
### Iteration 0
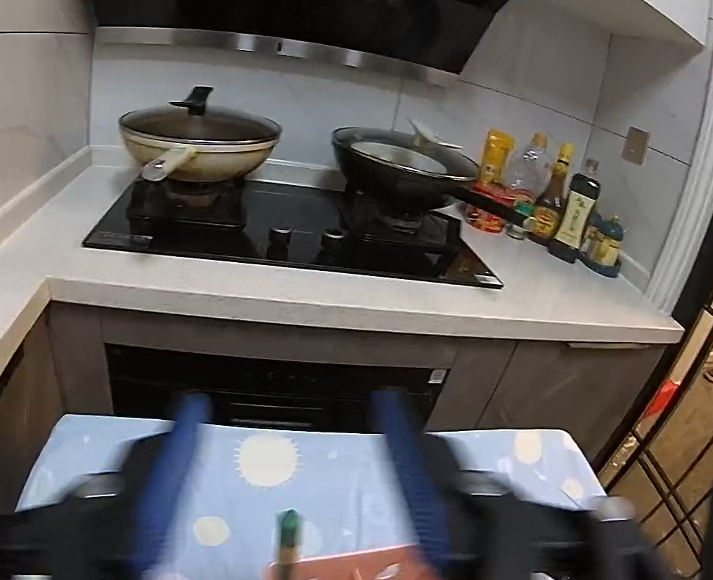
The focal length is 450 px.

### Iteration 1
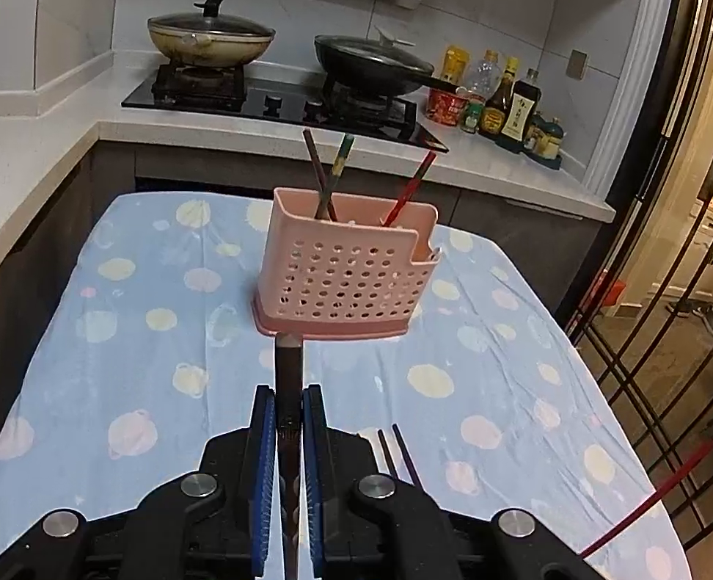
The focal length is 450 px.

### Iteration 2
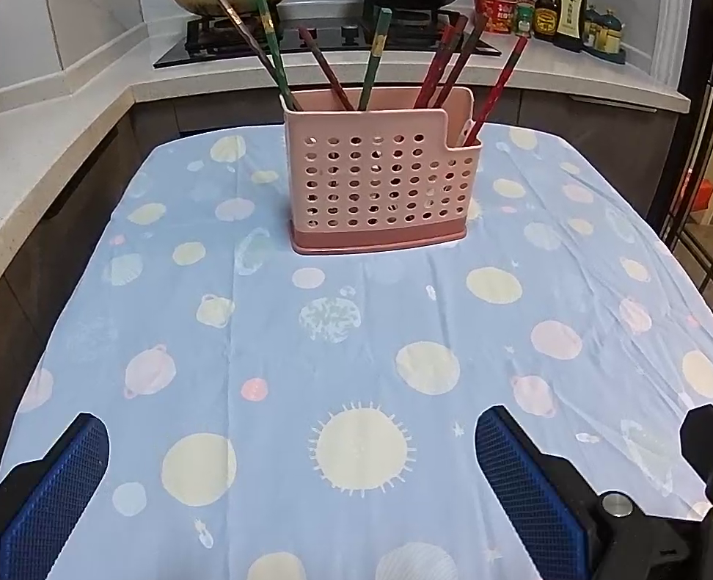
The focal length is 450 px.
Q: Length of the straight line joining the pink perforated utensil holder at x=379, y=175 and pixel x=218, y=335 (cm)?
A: 19.7 cm
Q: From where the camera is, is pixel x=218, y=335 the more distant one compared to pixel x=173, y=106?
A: no
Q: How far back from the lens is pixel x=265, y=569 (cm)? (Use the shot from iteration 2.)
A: 22.5 cm
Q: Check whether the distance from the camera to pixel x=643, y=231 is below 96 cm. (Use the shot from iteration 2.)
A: yes
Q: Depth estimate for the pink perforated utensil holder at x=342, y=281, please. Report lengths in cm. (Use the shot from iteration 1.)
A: 45.8 cm
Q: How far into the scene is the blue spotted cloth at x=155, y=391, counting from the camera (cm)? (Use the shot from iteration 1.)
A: 37.0 cm
